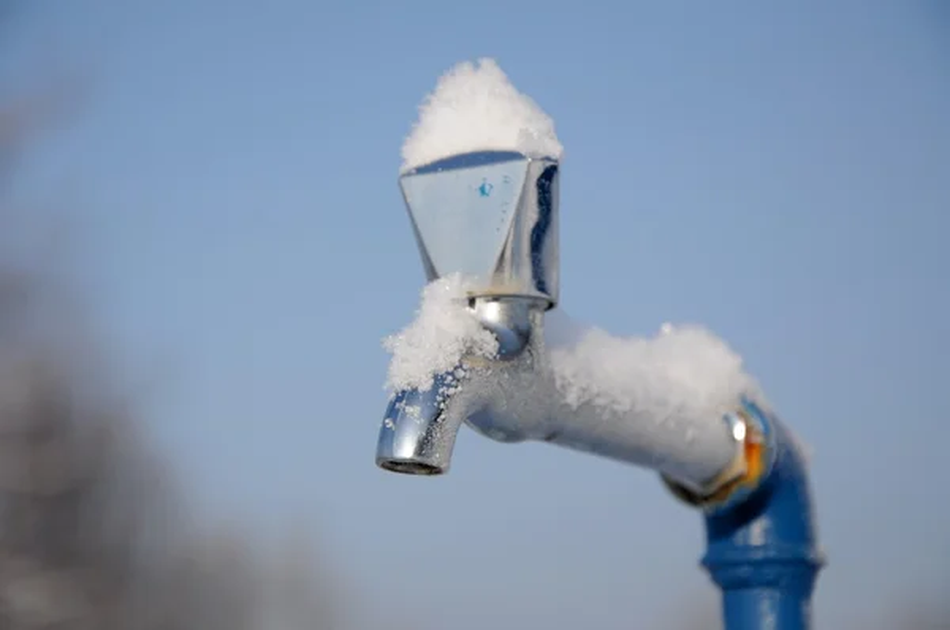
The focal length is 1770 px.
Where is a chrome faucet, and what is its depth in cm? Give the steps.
Position in the image: (513, 307)
Endpoints: (409, 171), (697, 497)
Size in the image = √((697 - 409)² + (497 - 171)²) = 435 px
Physical size ≈ 14.1 cm
Depth = focal length × physical size / size in the image = 1770 × 14.1 / 435 = 57.4 cm
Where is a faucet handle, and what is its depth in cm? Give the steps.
Position in the image: (488, 222)
Endpoints: (412, 170), (558, 269)
Size in the image = √((558 - 412)² + (269 - 170)²) = 176 px
Physical size ≈ 5.7 cm
Depth = focal length × physical size / size in the image = 1770 × 5.7 / 176 = 57.3 cm
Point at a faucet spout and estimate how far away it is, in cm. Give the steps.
Position in the image: (458, 393)
Endpoints: (391, 470), (537, 299)
Size in the image = √((537 - 391)² + (470 - 299)²) = 225 px
Physical size ≈ 7.0 cm
Depth = focal length × physical size / size in the image = 1770 × 7.0 / 225 = 55.1 cm
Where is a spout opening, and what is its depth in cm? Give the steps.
Position in the image: (410, 467)
Endpoints: (377, 463), (445, 470)
Size in the image = √((445 - 377)² + (470 - 463)²) = 68 px
Physical size ≈ 2.1 cm
Depth = focal length × physical size / size in the image = 1770 × 2.1 / 68 = 54.7 cm
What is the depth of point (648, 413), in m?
0.65
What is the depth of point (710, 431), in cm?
69.1
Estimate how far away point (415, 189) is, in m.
0.58
